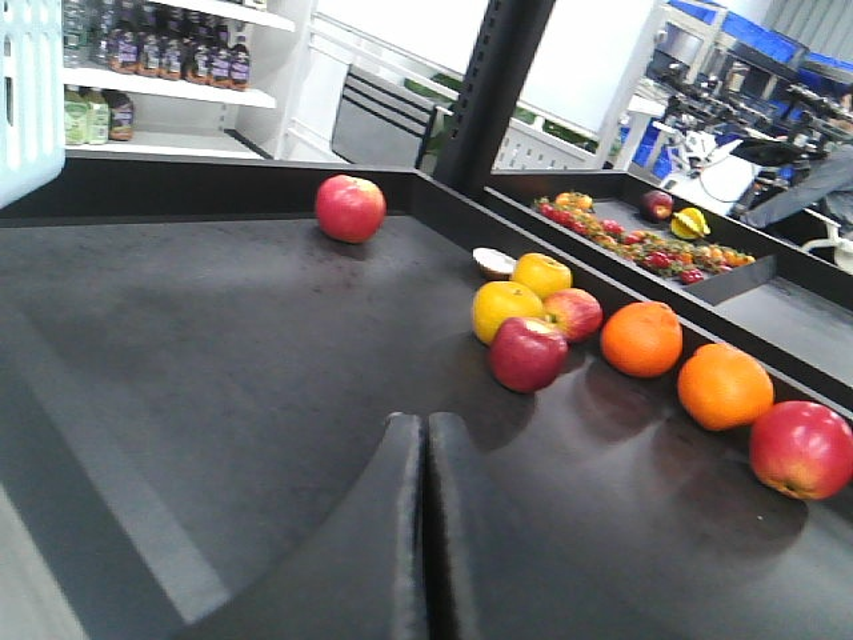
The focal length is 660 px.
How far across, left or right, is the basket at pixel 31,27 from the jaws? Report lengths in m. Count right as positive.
-0.203
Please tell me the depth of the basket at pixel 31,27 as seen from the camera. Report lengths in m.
0.349
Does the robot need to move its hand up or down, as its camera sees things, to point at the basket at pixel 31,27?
up
